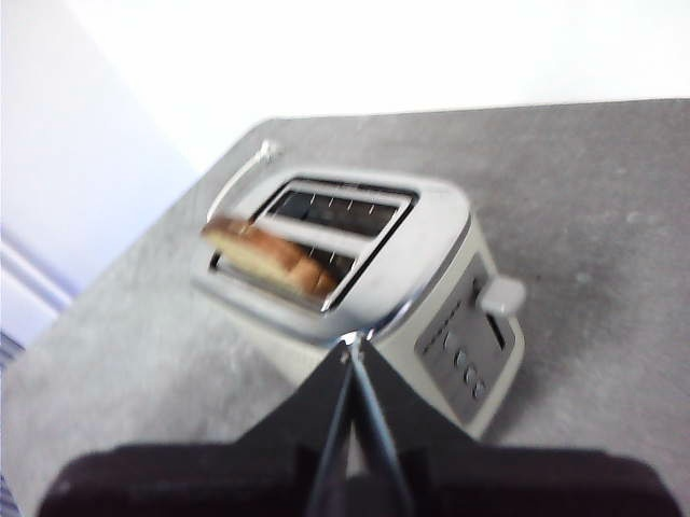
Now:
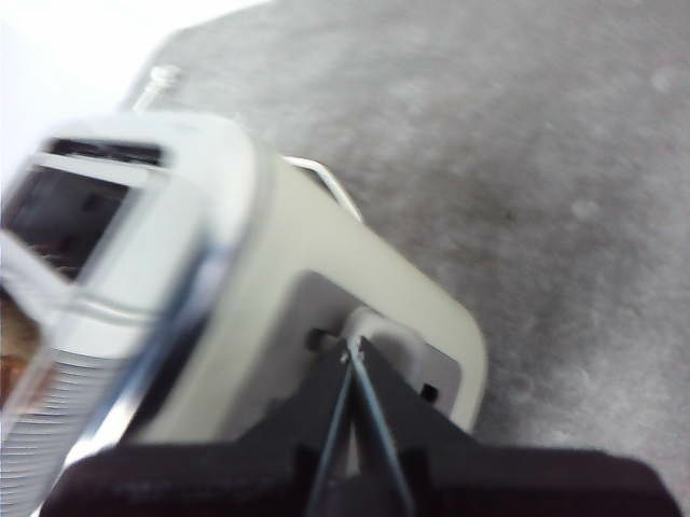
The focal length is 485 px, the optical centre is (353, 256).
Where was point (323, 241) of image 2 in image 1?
[481, 247]
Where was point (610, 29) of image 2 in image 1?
[606, 185]
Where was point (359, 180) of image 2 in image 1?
hidden
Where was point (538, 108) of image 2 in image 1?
[560, 220]
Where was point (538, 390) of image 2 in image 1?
[551, 367]
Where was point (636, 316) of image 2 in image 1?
[608, 333]
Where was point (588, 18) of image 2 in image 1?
[593, 177]
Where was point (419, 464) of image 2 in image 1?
on the gripper
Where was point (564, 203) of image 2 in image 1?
[571, 273]
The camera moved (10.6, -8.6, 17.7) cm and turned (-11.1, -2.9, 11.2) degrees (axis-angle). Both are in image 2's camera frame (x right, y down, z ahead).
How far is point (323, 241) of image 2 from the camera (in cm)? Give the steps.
In image 1: (481, 247)
Lens distortion: small
Without the rotation = (481, 247) rotated by (11.1, 2.9, -11.2) degrees = (498, 123)
Parallax in x = 498 - 323 = 175 px
Pixels from centre = 498 - 353 = 145 px
Depth = (focal length * move right - pixels from centre * move ahead) / parallax = (485 * 10.6 - 145 * 17.7) / 175 = (5141 - 2566.5) / 175 = 2574.5 / 175 = 14.7 cm
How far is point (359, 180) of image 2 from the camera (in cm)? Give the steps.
In image 1: hidden, so can't triangulate
Estimated depth ~ 38.1 cm
